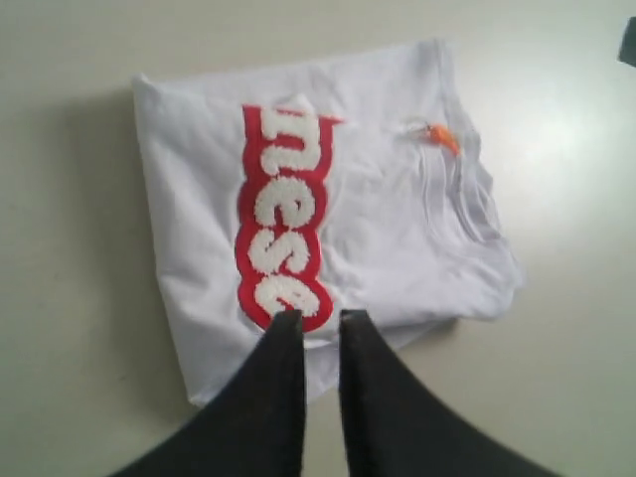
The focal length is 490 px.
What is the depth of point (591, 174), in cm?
57.5
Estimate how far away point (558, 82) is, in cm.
57.5
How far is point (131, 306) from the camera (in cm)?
32.2
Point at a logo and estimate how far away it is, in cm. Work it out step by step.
Location: (283, 229)
Endpoints: (238, 217), (323, 219)
Size in pixels = sqrt((323 - 238)^2 + (219 - 217)^2) = 85 px
Physical size: about 6.5 cm
Distance = focal length * physical size / size in pixels = 490 * 6.5 / 85 = 37.5 cm
